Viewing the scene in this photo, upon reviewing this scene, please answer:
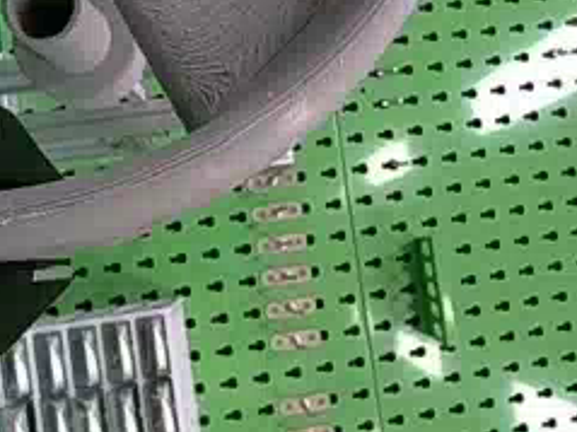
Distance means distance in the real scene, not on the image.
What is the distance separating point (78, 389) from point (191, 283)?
231 mm

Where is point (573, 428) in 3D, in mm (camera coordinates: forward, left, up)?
(829, -458, -342)

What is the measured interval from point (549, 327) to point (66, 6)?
2.735 ft

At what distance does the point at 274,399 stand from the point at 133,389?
0.247 meters

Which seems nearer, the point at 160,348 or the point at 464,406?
the point at 160,348

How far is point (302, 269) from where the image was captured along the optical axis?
81.0cm

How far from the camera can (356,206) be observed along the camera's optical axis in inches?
32.52

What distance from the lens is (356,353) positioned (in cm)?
80.7

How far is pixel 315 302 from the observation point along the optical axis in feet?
2.652

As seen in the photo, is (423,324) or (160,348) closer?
(160,348)

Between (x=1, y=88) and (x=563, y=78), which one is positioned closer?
(x=1, y=88)

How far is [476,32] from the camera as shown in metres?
0.865

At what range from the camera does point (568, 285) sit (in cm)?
84.8

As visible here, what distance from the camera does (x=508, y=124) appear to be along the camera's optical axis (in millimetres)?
861

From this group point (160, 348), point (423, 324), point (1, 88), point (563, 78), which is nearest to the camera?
point (1, 88)

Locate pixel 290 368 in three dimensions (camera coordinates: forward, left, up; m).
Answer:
(0.796, -0.003, -0.234)

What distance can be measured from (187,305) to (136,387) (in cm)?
18.2

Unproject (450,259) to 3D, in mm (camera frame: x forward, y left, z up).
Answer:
(833, -257, -70)

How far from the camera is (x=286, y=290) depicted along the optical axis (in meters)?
0.804

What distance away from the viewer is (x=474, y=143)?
851 mm

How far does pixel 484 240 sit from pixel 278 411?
0.423m

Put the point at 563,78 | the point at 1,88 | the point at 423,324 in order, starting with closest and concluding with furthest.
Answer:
1. the point at 1,88
2. the point at 423,324
3. the point at 563,78

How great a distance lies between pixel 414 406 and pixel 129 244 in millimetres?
507
